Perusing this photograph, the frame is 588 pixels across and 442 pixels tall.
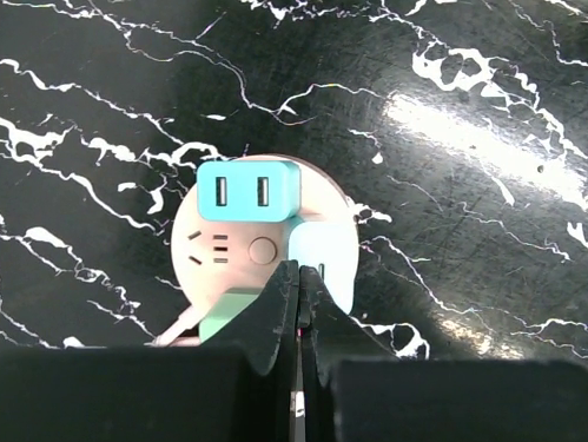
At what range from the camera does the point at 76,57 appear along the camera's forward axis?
10.67 inches

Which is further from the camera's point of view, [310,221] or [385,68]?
[385,68]

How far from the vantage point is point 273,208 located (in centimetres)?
19.3

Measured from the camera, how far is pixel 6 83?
0.28 meters

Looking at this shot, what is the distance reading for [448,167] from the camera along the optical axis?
0.25 m

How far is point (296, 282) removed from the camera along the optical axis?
12.8 cm

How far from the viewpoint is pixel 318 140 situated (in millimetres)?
260

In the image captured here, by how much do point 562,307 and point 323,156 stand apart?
6.36 inches

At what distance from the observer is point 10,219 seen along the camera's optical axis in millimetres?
291

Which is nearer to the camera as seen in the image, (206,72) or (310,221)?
(310,221)

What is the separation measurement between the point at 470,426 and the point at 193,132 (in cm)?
25.4

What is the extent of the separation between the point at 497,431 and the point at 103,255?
0.29m

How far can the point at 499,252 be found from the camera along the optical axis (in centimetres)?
25.7

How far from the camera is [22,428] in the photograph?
0.102 ft

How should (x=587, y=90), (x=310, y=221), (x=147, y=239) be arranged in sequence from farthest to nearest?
(x=147, y=239), (x=587, y=90), (x=310, y=221)

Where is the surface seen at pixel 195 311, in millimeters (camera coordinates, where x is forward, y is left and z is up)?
(272, 58, -53)

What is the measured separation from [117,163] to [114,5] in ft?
0.30

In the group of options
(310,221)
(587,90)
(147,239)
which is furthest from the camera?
(147,239)

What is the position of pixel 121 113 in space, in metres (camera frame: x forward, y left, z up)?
(0.272, 0.101, 0.063)

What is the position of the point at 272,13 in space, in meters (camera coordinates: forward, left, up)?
(0.254, 0.012, 0.115)

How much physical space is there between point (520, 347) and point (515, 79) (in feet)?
0.50

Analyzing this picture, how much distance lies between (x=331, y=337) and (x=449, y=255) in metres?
0.19
